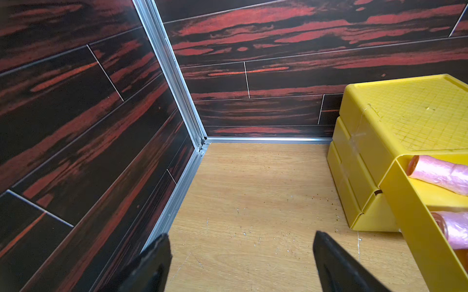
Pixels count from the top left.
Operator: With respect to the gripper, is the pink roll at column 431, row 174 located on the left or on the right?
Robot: right
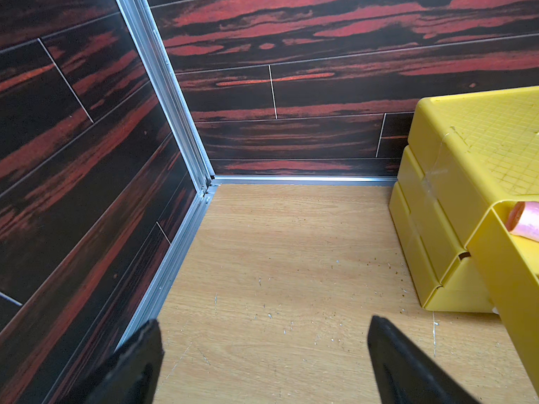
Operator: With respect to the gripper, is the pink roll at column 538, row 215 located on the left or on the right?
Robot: right
